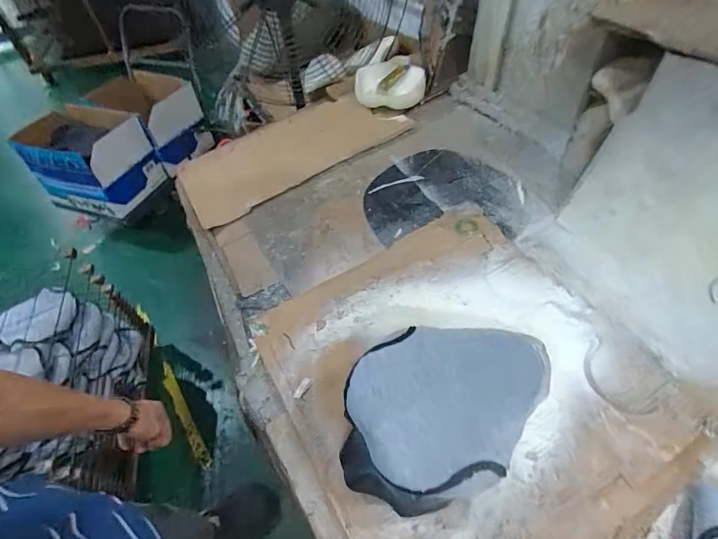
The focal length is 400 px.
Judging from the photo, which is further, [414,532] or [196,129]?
[196,129]

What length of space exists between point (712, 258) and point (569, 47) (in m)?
0.499

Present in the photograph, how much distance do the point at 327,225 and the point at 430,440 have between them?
1.862 feet

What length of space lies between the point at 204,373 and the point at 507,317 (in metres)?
1.240

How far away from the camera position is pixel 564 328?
0.689m

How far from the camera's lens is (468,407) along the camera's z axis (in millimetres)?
490

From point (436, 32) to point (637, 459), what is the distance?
40.80 inches

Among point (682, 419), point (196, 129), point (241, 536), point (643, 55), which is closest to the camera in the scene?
point (682, 419)

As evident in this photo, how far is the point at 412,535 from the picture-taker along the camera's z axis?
527mm

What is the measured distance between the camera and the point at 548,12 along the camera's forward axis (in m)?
0.852

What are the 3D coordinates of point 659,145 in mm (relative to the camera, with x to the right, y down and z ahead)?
(535, -220, 705)

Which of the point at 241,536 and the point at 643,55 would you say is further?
the point at 241,536

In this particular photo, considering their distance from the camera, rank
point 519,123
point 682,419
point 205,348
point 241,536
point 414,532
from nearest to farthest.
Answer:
point 414,532 → point 682,419 → point 519,123 → point 241,536 → point 205,348

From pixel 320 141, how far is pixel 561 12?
2.045 feet

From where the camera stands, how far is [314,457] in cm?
62.0

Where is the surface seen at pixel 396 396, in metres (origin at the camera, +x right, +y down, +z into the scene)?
(0.045, 0.153, 0.476)

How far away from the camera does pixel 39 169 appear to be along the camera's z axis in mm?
1792

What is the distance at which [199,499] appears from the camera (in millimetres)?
1224

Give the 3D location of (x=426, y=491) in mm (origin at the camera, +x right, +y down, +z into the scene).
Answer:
(71, 232, 413)

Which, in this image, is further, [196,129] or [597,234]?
[196,129]

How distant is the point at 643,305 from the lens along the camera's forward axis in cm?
75.5

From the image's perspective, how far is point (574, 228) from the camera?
2.673 feet

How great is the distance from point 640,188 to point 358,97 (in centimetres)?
73.1
